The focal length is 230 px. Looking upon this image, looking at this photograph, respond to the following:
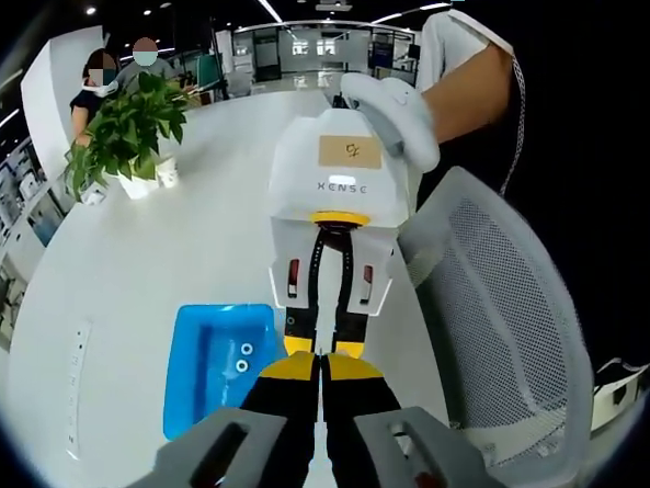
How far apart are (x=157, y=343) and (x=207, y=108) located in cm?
152.3

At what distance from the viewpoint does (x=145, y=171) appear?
0.405 metres

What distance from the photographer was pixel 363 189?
8.5 centimetres

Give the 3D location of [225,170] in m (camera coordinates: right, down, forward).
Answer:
(-0.261, -0.195, 0.549)

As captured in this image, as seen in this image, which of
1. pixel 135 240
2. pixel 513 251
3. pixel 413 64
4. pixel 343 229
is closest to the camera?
pixel 343 229

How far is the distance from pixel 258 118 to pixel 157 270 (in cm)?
79.7

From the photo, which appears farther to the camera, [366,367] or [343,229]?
[343,229]

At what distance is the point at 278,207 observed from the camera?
0.099 m

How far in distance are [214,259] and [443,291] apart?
363 mm

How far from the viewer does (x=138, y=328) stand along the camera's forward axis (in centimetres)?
25.4

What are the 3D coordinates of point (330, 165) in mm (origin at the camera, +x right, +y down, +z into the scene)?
(2, -30, 86)

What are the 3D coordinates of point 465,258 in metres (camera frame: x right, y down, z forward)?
(0.196, 0.019, 0.281)

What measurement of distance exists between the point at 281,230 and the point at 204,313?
0.548 ft

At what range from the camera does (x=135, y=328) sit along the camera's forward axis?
0.252m

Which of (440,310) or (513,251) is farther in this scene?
(440,310)

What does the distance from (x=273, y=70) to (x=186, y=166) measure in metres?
5.347

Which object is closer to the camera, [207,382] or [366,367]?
[366,367]

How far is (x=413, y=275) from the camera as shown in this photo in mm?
369

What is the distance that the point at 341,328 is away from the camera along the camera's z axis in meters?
0.151

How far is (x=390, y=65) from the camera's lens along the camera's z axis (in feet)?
13.290

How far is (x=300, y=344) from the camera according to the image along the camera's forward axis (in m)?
0.151

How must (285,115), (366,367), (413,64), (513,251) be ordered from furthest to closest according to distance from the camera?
(413,64), (285,115), (513,251), (366,367)

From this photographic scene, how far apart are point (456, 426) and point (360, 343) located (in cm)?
22.5
